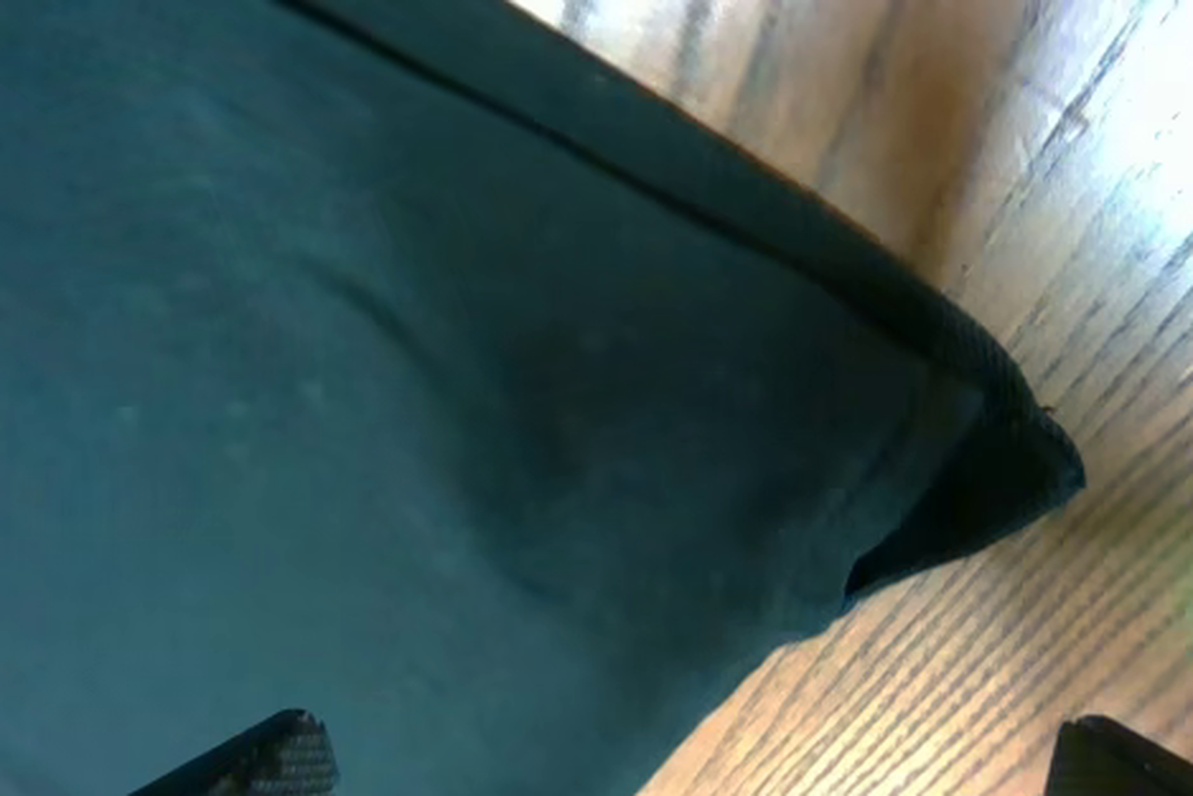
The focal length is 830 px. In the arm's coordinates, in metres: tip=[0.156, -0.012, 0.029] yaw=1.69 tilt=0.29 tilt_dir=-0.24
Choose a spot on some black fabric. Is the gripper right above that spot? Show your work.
Black fabric: pixel (433, 415)
Going straight down, the gripper lands at: (718, 511)
Gap right in the picture ≈ -0.042 m
Gap up in the picture ≈ 0.014 m
Picture right, in the arm's axes = (cos(yaw), sin(yaw)) = (cos(1.69), sin(1.69)) = (-0.119, 0.993)
Picture up, in the arm's axes = (-sin(yaw), cos(yaw)) = (-0.993, -0.119)
Move = gap right * picture right + gap up * picture up = -0.042 * (-0.119, 0.993) + 0.014 * (-0.993, -0.119) = (-0.009, -0.043) m
Target = tip + move = (0.156, -0.012) + (-0.009, -0.043) = (0.147, -0.055) m
Length of the move = sqrt((-0.009)^2 + (-0.043)^2) = 0.044 m
Lined up (within 0.02 m)? 0.044 >= 0.02, so no
